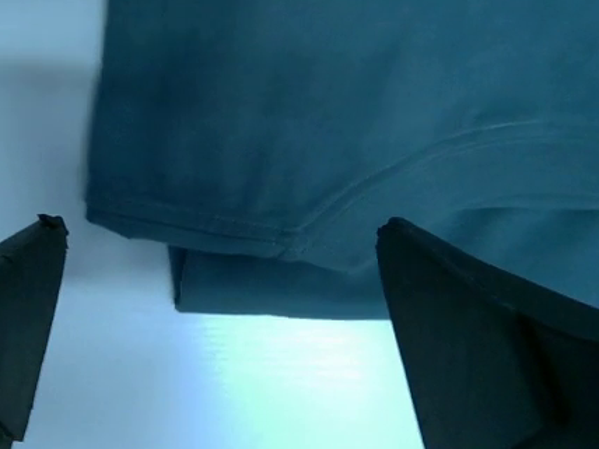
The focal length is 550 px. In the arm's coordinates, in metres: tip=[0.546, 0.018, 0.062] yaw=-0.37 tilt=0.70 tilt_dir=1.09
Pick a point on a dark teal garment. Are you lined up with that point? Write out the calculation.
Dark teal garment: at (361, 16)
Where the gripper would land, going straight down: (206, 177)
Gap right in the picture: about 0.060 m
Gap up in the picture: about 0.062 m
Picture right, in the arm's axes = (cos(yaw), sin(yaw)) = (cos(-0.37), sin(-0.37)) = (0.932, -0.362)
Picture up, in the arm's axes = (-sin(yaw), cos(yaw)) = (0.362, 0.932)
Move = gap right * picture right + gap up * picture up = 0.060 * (0.932, -0.362) + 0.062 * (0.362, 0.932) = (0.078, 0.036) m
New position = tip + move = (0.546, 0.018) + (0.078, 0.036) = (0.624, 0.054) m
Length of the move = sqrt(0.078^2 + 0.036^2) = 0.086 m
Lined up (within 0.02 m)? 0.086 >= 0.02, so no
